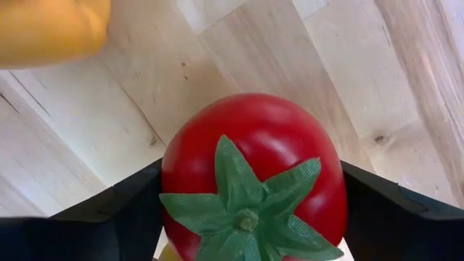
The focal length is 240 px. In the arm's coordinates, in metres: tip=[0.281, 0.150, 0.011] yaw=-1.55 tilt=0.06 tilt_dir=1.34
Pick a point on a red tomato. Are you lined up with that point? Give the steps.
Red tomato: at (254, 174)
Going straight down, the gripper lands at: (254, 169)
Gap right in the picture ≈ -0.002 m
Gap up in the picture ≈ 0.019 m, ignoring height (the point only appears below the landing spot because of the viewpoint)
Picture right, in the arm's axes = (cos(yaw), sin(yaw)) = (cos(-1.55), sin(-1.55)) = (0.021, -1.000)
Picture up, in the arm's axes = (-sin(yaw), cos(yaw)) = (1.000, 0.021)
Move = gap right × picture right + gap up × picture up = -0.002 × (0.021, -1.000) + 0.019 × (1.000, 0.021) = (0.019, 0.002) m
Target = tip + move = (0.281, 0.150) + (0.019, 0.002) = (0.300, 0.152) m
Distance to move = √(0.019² + 0.002²) = 0.019 m
Lined up (within 0.02 m)? 0.019 < 0.02, so yes
